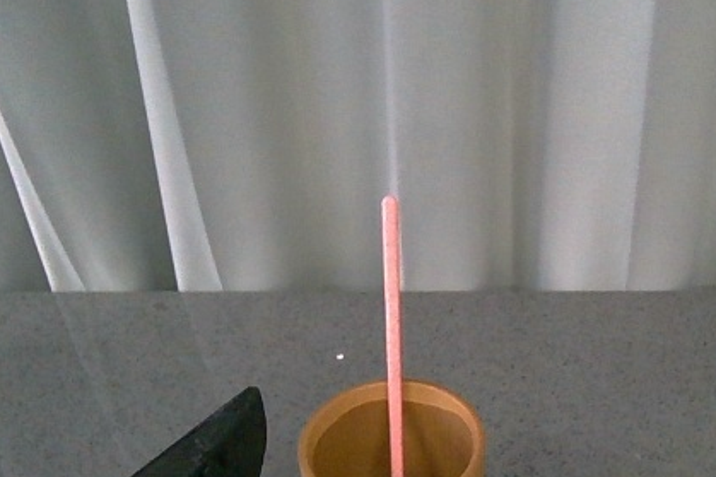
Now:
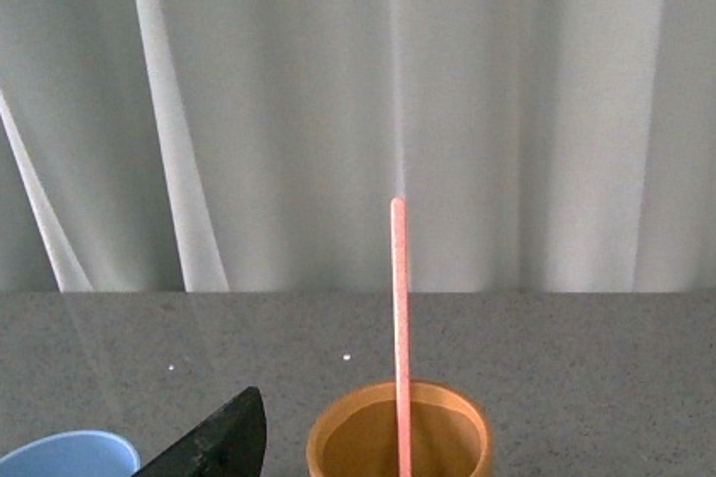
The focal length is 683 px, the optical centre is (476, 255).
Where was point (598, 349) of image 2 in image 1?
[592, 348]
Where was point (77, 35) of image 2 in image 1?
[68, 33]
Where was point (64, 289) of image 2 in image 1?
[55, 289]
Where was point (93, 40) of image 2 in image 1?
[84, 38]
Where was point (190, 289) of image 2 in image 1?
[183, 289]
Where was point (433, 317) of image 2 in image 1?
[426, 316]
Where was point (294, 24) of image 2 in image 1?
[286, 23]
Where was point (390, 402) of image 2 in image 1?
[382, 401]
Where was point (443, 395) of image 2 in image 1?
[435, 394]
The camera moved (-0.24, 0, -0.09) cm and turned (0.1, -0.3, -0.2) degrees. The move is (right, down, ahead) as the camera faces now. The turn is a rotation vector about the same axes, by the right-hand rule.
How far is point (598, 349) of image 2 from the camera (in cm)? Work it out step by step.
In image 1: (592, 348)
Lens distortion: small
Without the rotation = (592, 348) rotated by (-0.1, 0.3, 0.2) degrees = (595, 350)
Parallax in x = 595 - 598 = -3 px, too small to triangulate
Depth by eye ≈ 56.4 cm
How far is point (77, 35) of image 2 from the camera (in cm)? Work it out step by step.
In image 1: (68, 33)
Lens distortion: small
Without the rotation = (68, 33) rotated by (-0.1, 0.3, 0.2) degrees = (74, 34)
Parallax in x = 74 - 77 = -3 px, too small to triangulate
Depth by eye ≈ 53.6 cm
